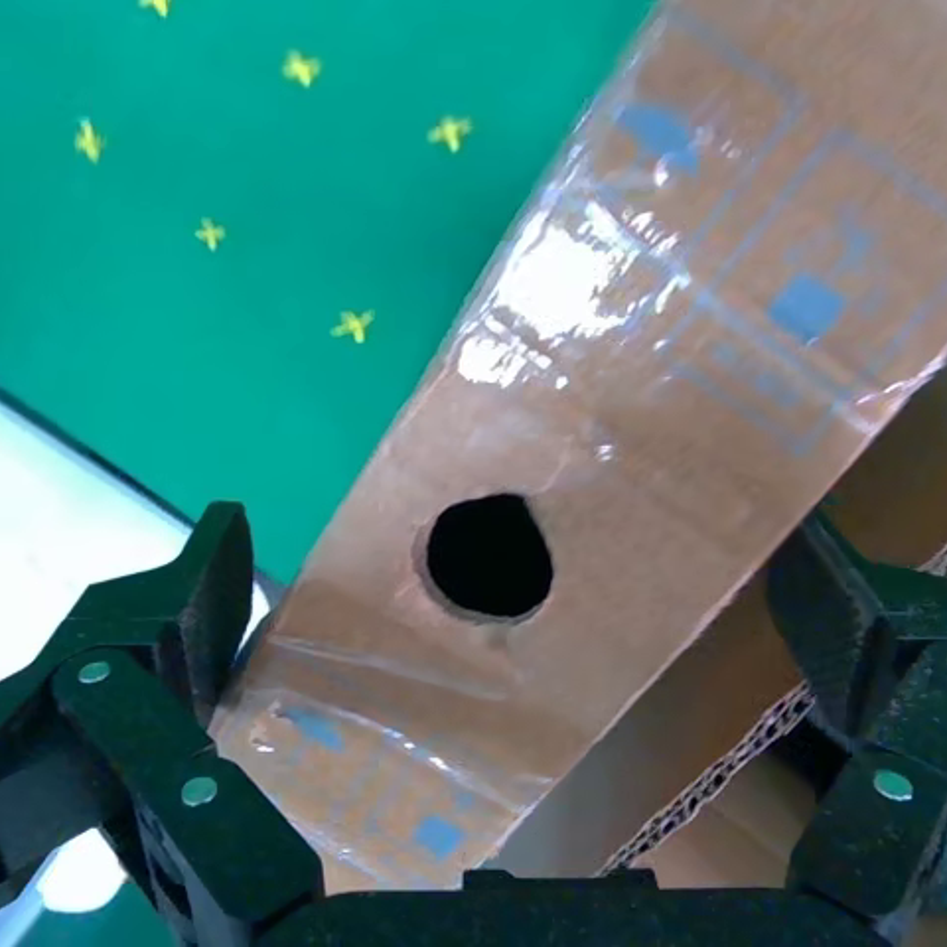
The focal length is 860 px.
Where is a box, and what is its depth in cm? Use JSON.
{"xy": [831, 158], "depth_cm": 9.5}
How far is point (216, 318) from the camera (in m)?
0.36
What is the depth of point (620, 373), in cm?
10.6
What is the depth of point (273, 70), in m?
0.32
